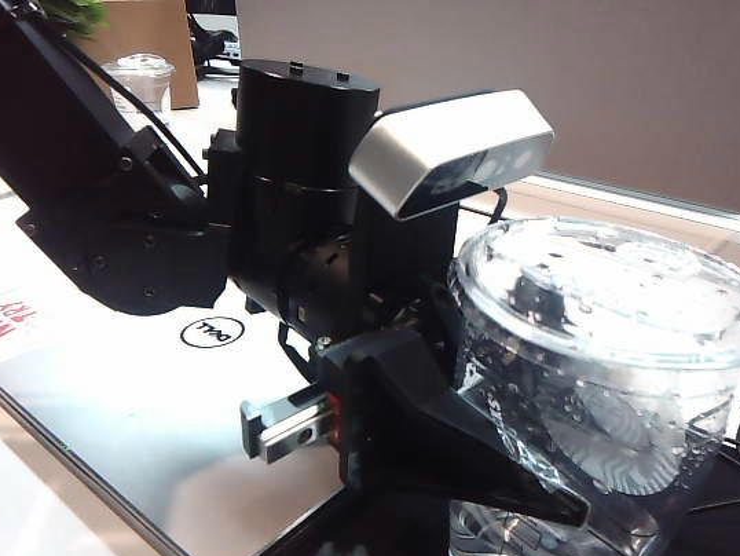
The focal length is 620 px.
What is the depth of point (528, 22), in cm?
69.1
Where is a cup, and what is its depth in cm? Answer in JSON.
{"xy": [614, 337], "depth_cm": 16.0}
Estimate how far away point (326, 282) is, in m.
0.256
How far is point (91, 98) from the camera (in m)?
0.264
